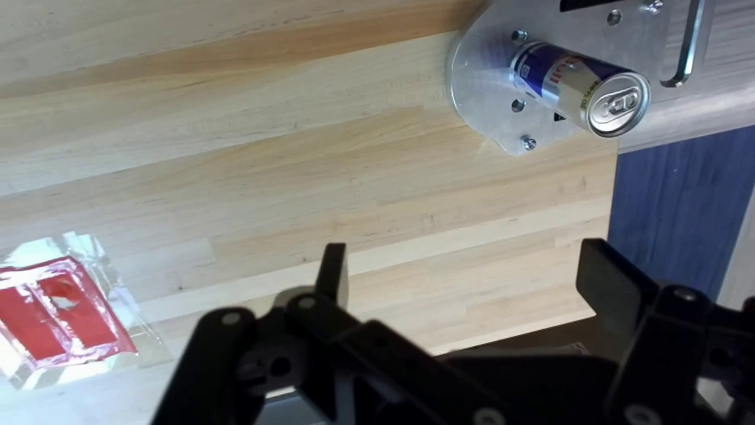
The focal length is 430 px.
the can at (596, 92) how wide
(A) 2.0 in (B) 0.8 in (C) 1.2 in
A
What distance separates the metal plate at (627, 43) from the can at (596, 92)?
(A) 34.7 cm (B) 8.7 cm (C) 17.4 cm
C
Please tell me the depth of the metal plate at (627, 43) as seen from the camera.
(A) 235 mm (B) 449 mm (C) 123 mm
B
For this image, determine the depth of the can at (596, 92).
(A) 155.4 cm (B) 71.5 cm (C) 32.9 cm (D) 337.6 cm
C
